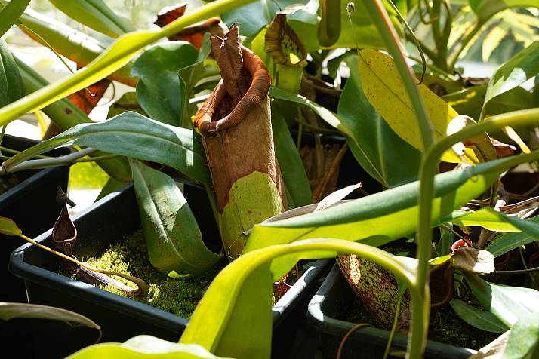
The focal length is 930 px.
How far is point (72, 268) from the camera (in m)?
0.616
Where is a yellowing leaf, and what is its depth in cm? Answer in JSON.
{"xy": [399, 101], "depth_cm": 61.1}
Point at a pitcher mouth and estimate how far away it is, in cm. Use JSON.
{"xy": [242, 104], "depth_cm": 59.4}
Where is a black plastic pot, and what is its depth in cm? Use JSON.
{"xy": [129, 310], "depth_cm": 54.3}
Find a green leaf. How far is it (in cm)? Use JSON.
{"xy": [376, 214], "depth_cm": 46.8}
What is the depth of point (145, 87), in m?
0.690
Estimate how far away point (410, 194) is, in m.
0.469
